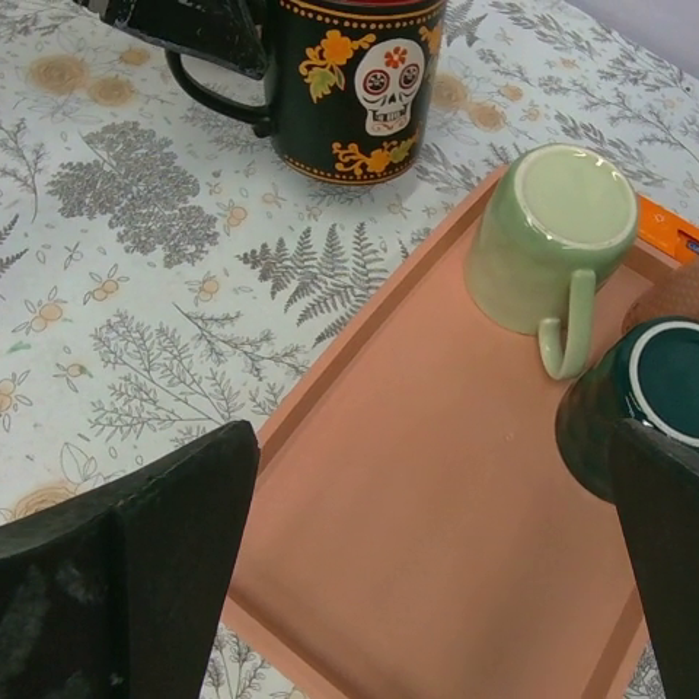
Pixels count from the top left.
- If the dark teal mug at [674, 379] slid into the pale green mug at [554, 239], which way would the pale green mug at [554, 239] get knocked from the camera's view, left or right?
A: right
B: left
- B: left
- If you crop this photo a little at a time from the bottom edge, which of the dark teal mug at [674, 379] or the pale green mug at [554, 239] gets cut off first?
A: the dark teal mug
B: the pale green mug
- A: the dark teal mug
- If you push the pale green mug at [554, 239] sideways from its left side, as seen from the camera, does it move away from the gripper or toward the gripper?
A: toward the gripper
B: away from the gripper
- B: away from the gripper
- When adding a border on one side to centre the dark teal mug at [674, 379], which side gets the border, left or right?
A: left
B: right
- B: right
